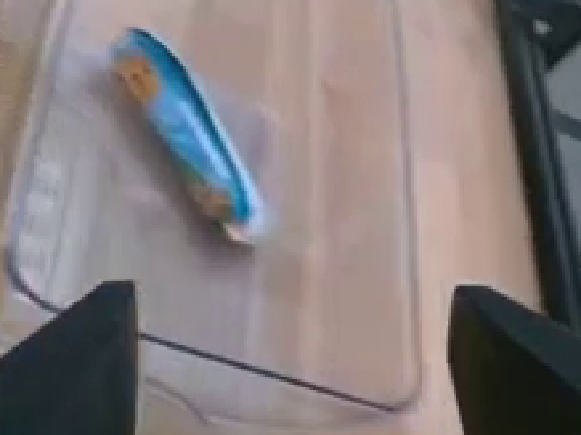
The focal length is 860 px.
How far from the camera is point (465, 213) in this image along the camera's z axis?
532mm

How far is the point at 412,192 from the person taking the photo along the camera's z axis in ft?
1.698

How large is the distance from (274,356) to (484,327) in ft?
1.039

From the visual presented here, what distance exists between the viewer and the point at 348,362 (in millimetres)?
429

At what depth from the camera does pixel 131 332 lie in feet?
0.341

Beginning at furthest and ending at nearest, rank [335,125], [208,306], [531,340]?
1. [335,125]
2. [208,306]
3. [531,340]

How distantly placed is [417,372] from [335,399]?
2.21 inches

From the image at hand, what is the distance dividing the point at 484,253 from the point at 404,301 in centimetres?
7.8

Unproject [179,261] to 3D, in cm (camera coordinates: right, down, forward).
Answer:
(-5.4, 2.1, 40.7)

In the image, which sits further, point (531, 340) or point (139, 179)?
point (139, 179)

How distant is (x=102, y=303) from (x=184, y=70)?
0.339m

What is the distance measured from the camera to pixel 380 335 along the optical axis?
17.66 inches

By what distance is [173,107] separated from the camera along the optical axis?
16.39 inches

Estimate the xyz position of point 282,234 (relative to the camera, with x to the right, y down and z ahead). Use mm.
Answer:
(-5, 9, 449)

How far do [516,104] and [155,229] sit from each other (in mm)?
314

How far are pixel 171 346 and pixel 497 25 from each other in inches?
15.91

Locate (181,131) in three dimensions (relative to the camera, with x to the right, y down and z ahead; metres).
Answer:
(-0.054, -0.042, 0.414)

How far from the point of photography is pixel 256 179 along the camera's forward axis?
1.506 ft

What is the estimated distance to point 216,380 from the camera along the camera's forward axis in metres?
0.386

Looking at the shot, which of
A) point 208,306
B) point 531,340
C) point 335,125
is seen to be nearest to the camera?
point 531,340

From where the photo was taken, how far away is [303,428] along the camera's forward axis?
39.7 cm
